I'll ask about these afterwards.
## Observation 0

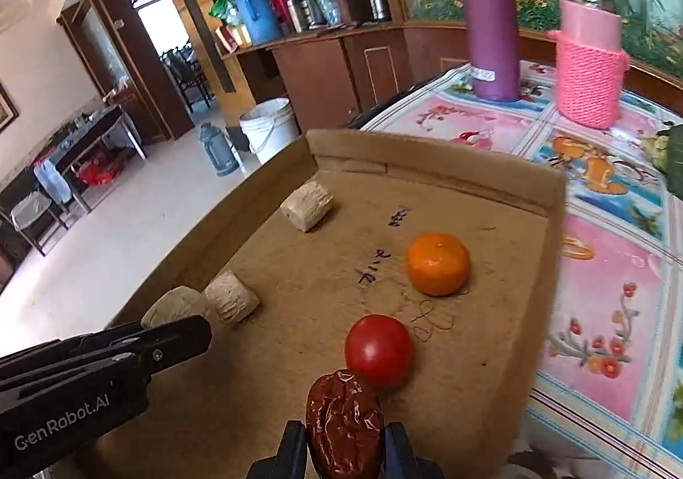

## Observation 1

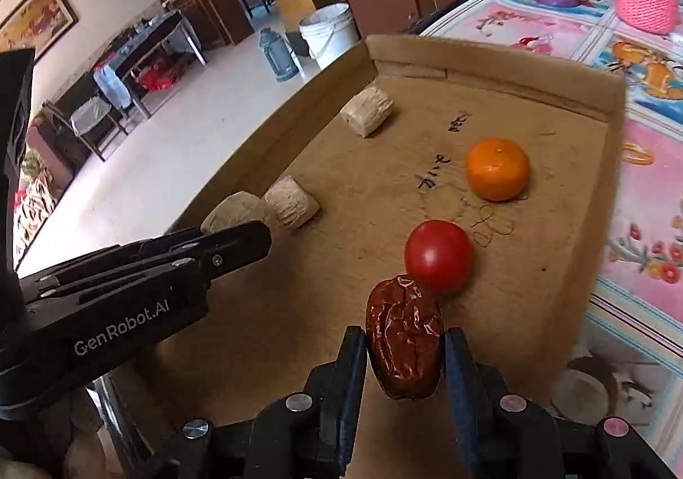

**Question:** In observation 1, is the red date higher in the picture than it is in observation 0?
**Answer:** yes

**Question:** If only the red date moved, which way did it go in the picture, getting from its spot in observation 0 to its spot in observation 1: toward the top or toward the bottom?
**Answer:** toward the top

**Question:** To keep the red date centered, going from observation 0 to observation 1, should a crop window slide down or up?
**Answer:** up

